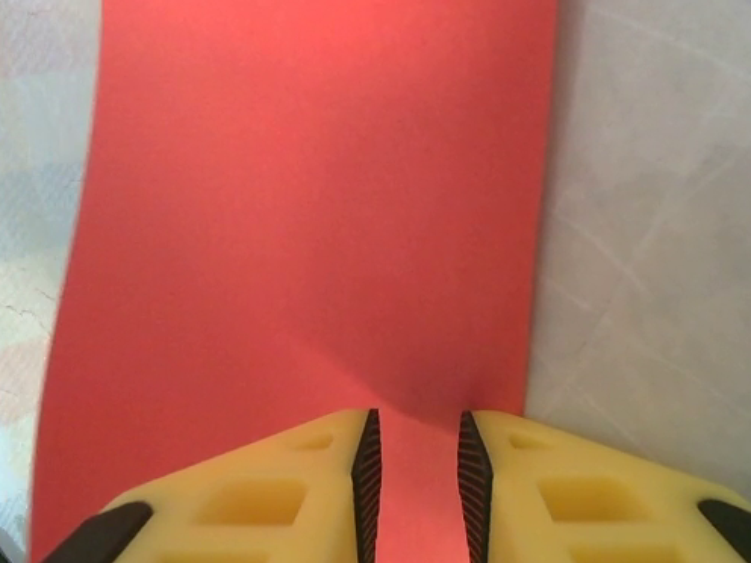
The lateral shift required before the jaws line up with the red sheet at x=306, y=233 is 0.020 m left.
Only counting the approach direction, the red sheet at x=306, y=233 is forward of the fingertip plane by 0.022 m.
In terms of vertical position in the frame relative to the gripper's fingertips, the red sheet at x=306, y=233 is further up.
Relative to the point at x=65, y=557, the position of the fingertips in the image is higher.
